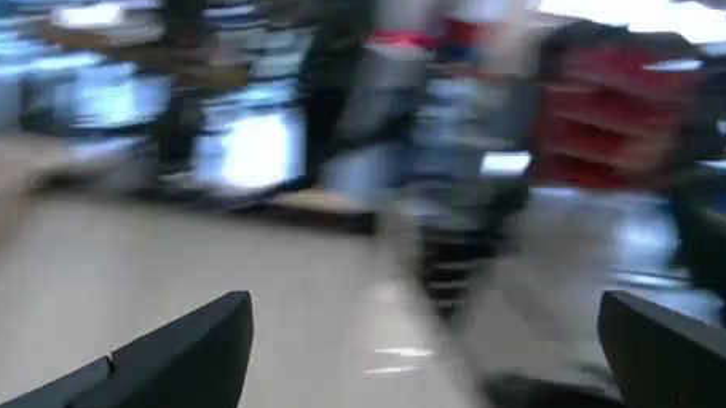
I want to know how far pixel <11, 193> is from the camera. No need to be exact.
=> 56 cm
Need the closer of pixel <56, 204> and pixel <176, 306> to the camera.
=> pixel <176, 306>
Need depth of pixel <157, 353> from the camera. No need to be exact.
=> 8 cm
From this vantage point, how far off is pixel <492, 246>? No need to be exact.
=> 110 cm
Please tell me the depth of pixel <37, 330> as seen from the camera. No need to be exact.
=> 46 cm
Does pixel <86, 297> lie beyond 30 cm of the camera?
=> yes
